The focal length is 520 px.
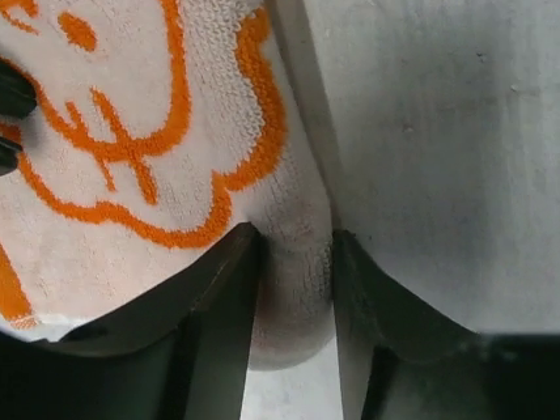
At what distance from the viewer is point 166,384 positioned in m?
0.063

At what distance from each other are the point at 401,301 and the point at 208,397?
1.42 inches

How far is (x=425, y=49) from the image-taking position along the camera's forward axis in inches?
4.68

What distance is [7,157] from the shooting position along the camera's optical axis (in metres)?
0.163

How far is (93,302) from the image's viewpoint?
0.200 meters

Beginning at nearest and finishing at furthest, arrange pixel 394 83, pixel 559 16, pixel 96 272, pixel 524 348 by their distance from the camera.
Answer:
pixel 524 348, pixel 559 16, pixel 394 83, pixel 96 272

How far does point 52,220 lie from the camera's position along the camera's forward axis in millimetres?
189

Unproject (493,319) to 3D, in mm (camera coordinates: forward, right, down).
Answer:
(143, 60, 31)

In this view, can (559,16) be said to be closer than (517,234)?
Yes

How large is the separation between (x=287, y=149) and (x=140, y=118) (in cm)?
4.5

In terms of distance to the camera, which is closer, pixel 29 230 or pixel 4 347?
pixel 4 347

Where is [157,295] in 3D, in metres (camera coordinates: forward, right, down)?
(0.095, -0.022, 0.015)

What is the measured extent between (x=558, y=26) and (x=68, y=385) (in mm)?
112

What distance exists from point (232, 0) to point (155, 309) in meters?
0.073

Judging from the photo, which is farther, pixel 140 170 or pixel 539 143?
pixel 140 170

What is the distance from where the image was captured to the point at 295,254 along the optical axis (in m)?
0.143

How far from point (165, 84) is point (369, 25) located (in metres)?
0.056

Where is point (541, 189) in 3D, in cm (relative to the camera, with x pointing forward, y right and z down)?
(12.1, 6.4, -0.5)

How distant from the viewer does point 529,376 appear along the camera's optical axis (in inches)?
1.23

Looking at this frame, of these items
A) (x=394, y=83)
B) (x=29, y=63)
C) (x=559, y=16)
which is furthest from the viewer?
(x=29, y=63)

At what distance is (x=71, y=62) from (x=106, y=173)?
0.035 metres

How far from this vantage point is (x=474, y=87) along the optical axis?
11.8cm

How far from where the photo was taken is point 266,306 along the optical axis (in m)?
0.153
